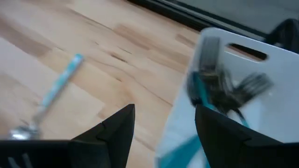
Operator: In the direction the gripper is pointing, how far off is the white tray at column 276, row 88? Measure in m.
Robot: approximately 0.095 m
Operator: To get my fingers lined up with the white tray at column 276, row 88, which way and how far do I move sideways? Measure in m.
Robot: 0.159 m to the right
